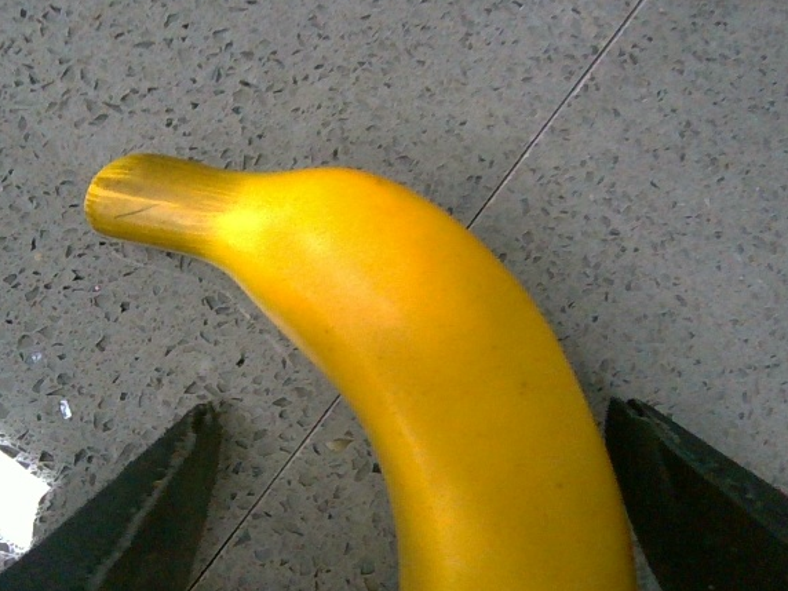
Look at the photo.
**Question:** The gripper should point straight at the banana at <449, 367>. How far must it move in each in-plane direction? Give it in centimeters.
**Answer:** Roughly 0.7 cm right and 1.7 cm up.

